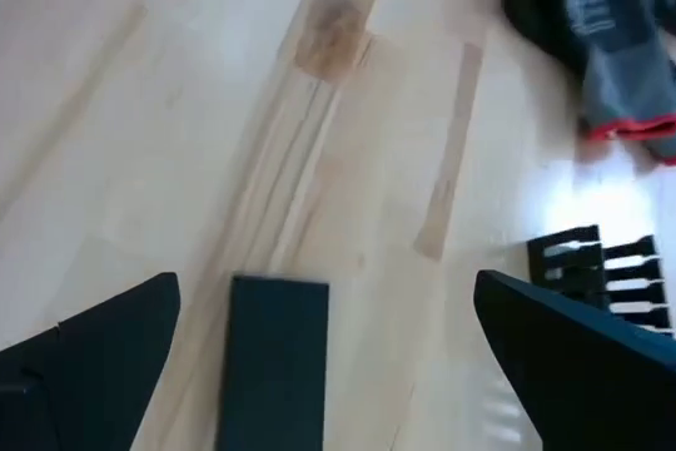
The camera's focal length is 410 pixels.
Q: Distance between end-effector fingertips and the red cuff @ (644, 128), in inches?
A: 12.7
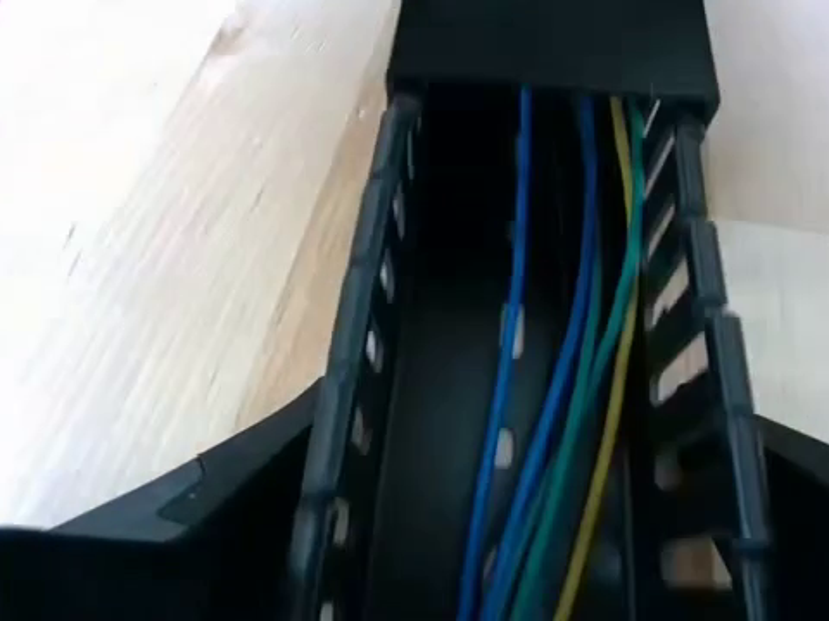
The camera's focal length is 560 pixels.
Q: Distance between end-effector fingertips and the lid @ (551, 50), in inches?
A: 2.6
